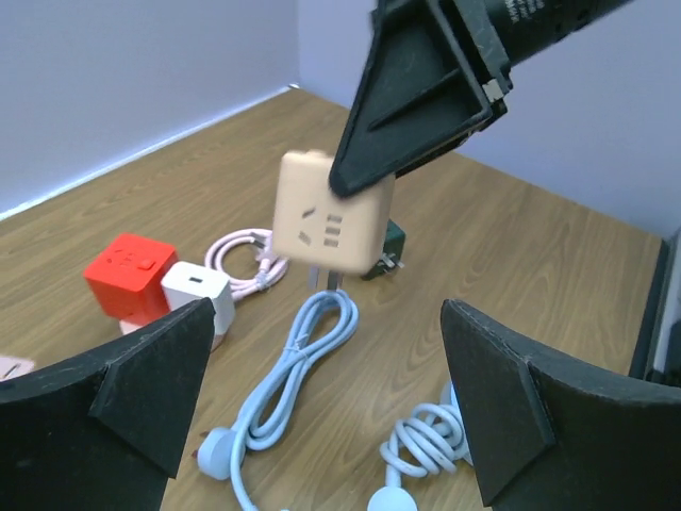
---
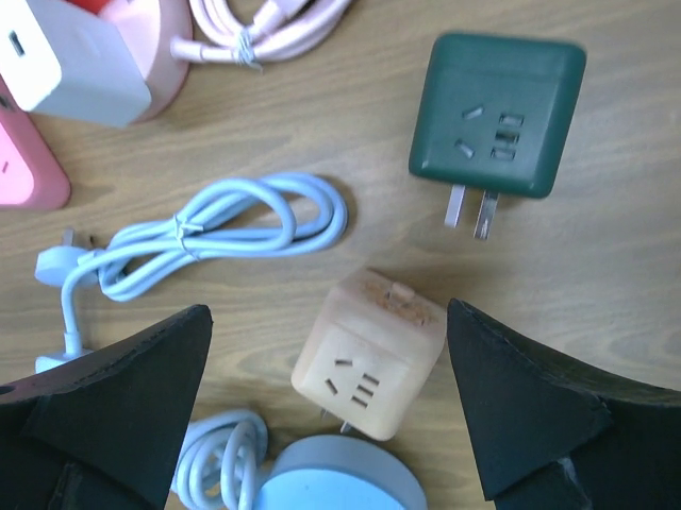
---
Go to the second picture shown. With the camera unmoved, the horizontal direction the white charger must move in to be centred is right.
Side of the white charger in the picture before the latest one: left.
